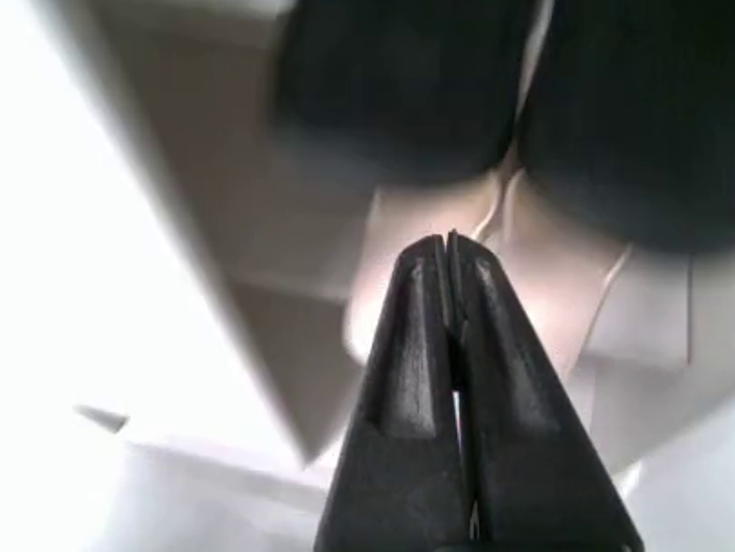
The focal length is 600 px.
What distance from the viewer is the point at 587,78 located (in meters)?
0.18

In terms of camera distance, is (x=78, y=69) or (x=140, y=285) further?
(x=140, y=285)

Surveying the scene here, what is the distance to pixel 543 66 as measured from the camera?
0.599 ft

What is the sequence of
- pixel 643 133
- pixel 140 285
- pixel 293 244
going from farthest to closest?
pixel 293 244 → pixel 140 285 → pixel 643 133

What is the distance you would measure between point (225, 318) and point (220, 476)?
511mm

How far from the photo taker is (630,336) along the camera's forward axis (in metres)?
0.41

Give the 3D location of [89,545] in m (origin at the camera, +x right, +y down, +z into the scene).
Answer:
(-0.343, 0.335, 0.750)

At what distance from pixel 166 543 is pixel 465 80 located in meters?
0.74

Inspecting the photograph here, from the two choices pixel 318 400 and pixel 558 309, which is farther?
pixel 318 400

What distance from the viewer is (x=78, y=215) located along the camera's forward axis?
270 mm

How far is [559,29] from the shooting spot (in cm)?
18.5

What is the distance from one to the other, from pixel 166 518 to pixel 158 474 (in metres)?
0.06

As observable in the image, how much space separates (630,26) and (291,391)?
0.39 m

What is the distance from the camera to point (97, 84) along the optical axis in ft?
0.66

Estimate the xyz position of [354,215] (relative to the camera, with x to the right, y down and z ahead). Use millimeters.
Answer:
(-9, -47, 458)

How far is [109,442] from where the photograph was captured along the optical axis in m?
0.81

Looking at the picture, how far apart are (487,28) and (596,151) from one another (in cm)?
5.3

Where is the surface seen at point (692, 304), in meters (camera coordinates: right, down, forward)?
(0.231, 0.020, 0.407)

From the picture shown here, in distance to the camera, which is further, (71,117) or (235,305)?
(235,305)

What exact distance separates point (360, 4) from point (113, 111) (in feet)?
0.30

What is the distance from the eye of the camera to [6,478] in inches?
31.27

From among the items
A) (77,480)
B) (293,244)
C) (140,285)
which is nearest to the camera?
(140,285)

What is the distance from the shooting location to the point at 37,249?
1.016ft
